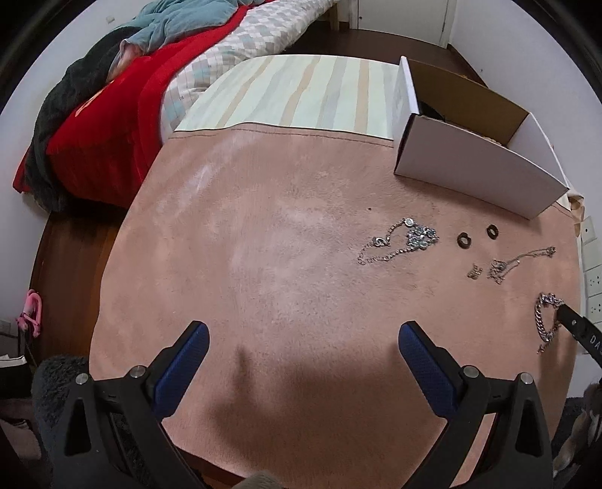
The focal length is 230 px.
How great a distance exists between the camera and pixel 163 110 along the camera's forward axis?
250 mm

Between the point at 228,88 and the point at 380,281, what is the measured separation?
0.329 m

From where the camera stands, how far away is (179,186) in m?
0.204

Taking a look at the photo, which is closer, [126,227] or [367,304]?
[367,304]

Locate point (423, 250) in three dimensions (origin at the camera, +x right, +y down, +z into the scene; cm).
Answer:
(9.4, -0.4, 16.2)

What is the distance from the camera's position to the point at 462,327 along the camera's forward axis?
140mm

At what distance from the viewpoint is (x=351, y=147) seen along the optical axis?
200mm

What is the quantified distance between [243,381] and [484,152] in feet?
0.808

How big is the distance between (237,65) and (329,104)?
0.744ft

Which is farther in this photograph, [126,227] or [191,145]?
[191,145]

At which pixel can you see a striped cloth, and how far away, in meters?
[301, 94], 0.237 meters

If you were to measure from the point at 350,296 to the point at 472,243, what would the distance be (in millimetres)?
120

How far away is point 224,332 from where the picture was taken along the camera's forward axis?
0.155m

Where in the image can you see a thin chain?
(497,268)

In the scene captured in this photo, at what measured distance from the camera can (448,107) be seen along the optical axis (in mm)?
188

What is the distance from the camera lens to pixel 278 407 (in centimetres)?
13.5

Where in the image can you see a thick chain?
[546,320]

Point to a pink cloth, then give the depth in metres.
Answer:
(286, 271), 0.167 metres

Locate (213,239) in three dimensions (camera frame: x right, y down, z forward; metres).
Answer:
(-0.073, -0.013, 0.180)

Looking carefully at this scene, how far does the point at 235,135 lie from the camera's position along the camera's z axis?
22.0 cm

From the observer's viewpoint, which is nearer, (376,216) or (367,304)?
(367,304)
